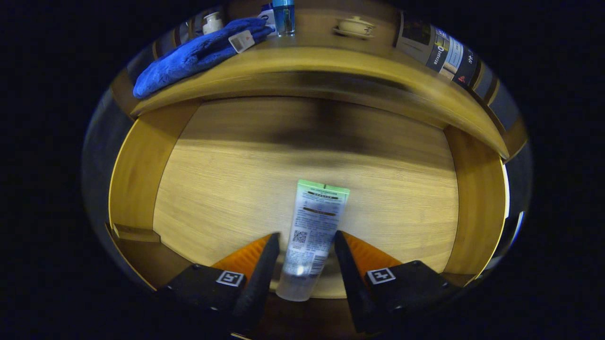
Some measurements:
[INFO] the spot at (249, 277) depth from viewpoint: 7.1 cm
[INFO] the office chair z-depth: not in this picture
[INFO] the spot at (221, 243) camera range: 15.0 cm
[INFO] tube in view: yes
